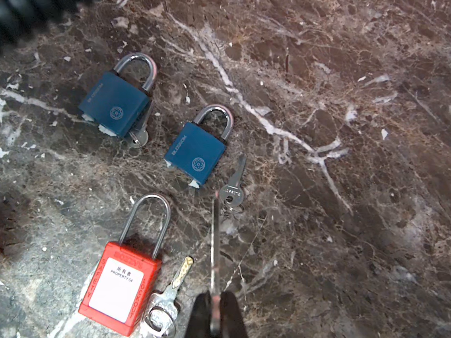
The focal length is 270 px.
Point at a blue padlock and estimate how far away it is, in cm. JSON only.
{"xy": [195, 151], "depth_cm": 21.0}
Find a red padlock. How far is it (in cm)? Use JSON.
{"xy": [113, 305], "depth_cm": 17.8}
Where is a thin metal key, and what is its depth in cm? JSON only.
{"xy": [230, 194], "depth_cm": 21.4}
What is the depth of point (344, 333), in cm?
19.0
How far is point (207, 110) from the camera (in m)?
0.225
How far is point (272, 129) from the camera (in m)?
0.229
